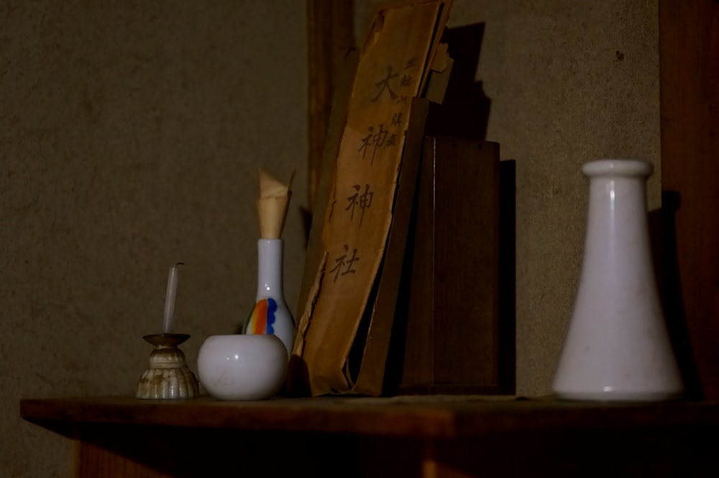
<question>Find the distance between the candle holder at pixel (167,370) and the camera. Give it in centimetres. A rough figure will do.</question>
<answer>approx. 107 cm</answer>
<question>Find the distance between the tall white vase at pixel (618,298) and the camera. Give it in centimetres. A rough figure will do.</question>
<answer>approx. 96 cm</answer>
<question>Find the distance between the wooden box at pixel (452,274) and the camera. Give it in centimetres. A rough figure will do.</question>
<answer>approx. 106 cm</answer>
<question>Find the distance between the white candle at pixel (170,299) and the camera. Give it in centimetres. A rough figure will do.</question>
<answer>approx. 111 cm</answer>
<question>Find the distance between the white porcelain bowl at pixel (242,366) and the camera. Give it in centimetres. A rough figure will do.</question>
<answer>approx. 101 cm</answer>
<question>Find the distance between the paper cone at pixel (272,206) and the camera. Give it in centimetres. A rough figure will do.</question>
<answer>approx. 115 cm</answer>
